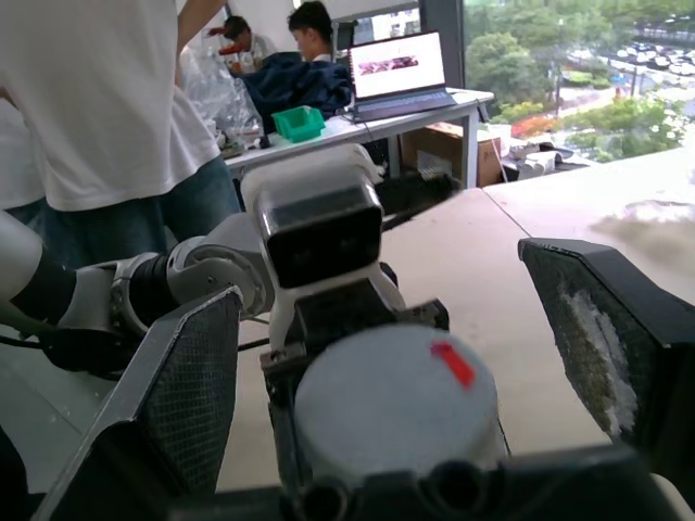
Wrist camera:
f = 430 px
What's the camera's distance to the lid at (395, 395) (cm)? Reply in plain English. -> I'd estimate 8.9 centimetres.
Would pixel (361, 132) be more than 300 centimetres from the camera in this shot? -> Nope.
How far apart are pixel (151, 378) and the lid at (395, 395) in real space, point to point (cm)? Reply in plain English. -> Close to 4.8 centimetres.
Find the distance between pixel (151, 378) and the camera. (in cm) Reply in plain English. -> I'd say 6.6 centimetres.
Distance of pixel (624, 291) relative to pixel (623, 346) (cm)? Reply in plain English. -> About 0.9 centimetres, straight-line.
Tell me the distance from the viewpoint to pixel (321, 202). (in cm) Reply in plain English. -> Maybe 14.0 centimetres.
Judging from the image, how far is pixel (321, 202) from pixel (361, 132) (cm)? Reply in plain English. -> The distance is about 131.0 centimetres.
